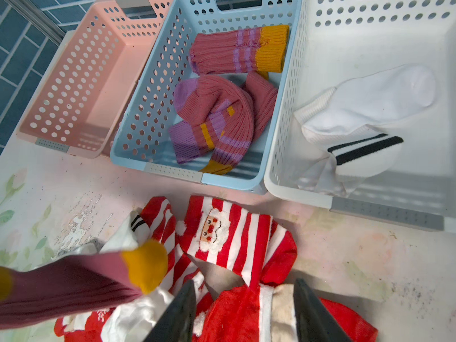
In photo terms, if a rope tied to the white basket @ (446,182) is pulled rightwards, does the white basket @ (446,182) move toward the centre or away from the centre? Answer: away from the centre
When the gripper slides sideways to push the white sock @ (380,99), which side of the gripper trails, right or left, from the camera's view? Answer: left
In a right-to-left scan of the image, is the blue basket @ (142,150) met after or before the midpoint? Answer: after
